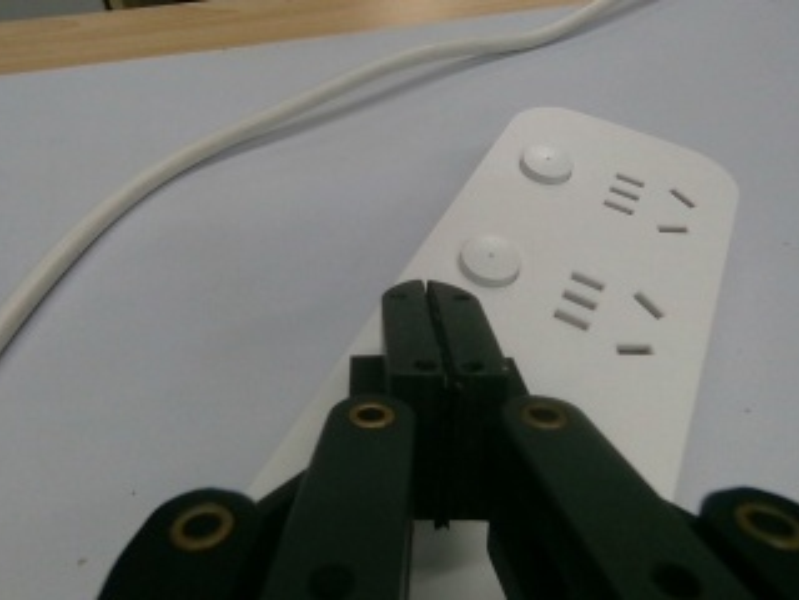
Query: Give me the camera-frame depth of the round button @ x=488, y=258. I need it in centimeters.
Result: ~13 cm.
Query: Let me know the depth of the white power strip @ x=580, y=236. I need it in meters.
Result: ~0.14 m.
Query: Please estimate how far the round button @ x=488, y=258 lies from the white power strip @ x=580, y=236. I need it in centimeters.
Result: ~3 cm.
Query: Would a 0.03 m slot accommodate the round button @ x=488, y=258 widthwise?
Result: Yes.
